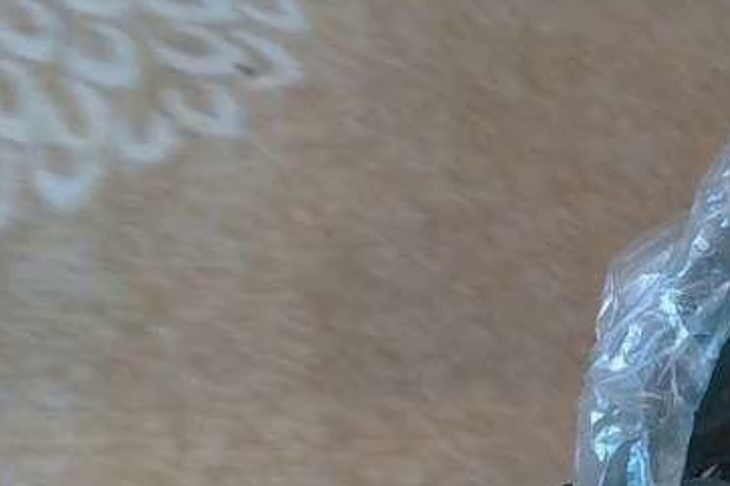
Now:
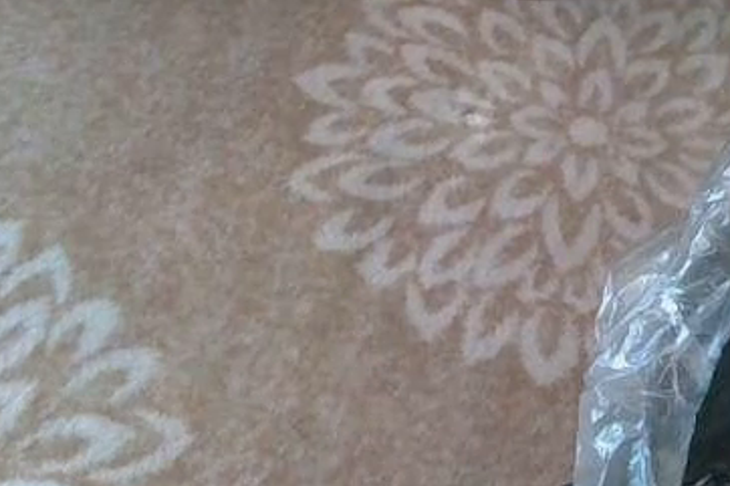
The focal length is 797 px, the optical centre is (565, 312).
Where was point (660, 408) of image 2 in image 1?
moved
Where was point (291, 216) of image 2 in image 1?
out of view
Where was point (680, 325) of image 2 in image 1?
moved
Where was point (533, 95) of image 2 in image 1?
out of view
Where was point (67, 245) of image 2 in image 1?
out of view
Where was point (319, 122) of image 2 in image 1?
out of view
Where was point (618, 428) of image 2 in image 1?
moved
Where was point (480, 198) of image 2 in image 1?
out of view
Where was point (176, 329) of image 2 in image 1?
out of view
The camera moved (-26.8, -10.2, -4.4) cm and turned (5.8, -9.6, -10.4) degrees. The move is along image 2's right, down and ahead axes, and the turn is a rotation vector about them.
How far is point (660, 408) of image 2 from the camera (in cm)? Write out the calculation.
Same point in image 1: it moved, so can't triangulate
Depth ~ 15.7 cm
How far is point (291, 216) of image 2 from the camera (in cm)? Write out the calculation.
Same point in image 1: out of view, so can't triangulate
Depth ~ 56.5 cm
